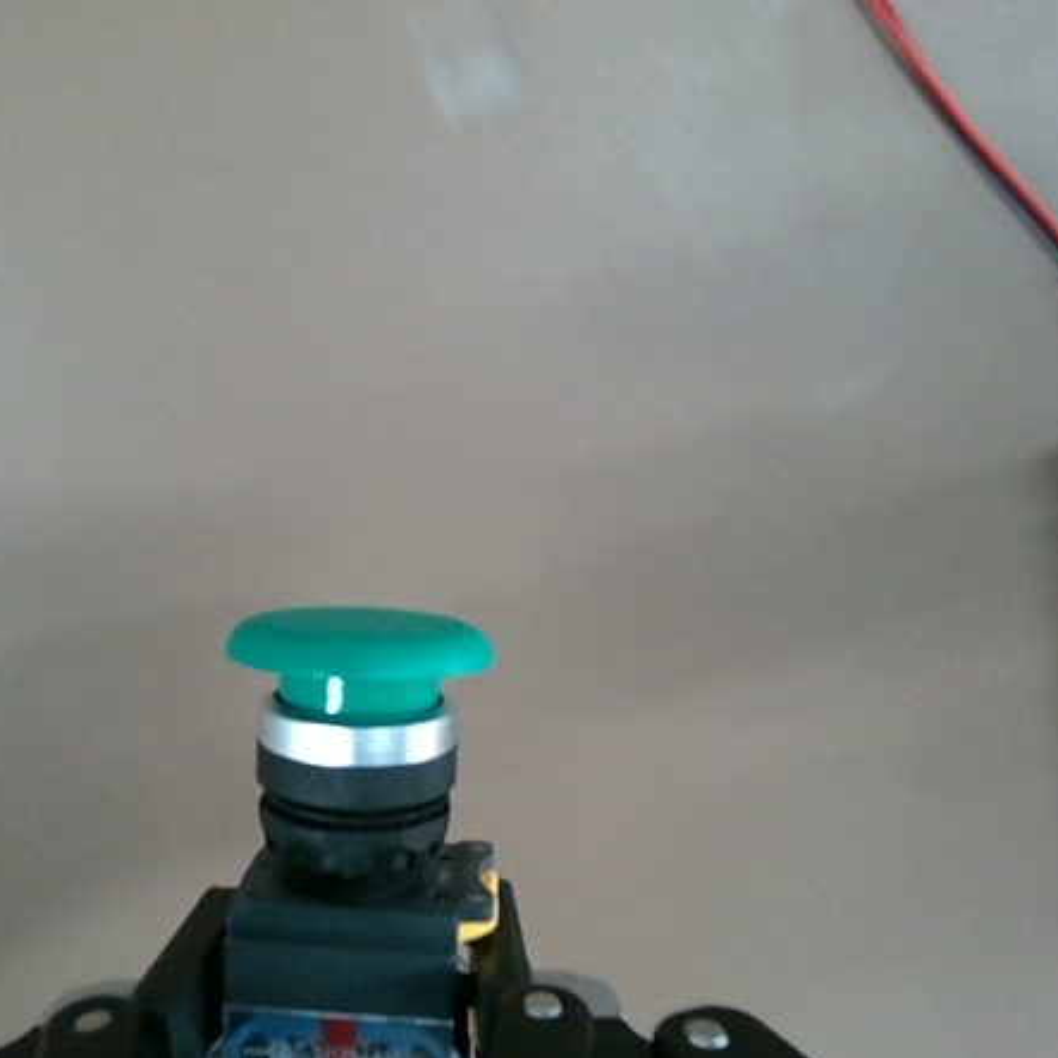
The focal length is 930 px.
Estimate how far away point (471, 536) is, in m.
0.291
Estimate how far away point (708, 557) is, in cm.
30.1
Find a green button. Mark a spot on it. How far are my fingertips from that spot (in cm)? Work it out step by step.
Where the fingertips would meet: at (355, 933), depth ≈ 16.4 cm
Green button: at (354, 667), depth ≈ 12.6 cm
Ahead = object depth − fingertip depth = 12.6 − 16.4 = -3.8 cm
Right of the fingertips ≈ 0.2 cm
Down from the fingertips ≈ -5.1 cm
Total distance = √(ahead² + right² + down²) = √((-3.8)² + 0.2² + (-5.1)²) = 6.4 cm
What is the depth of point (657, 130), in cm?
26.6
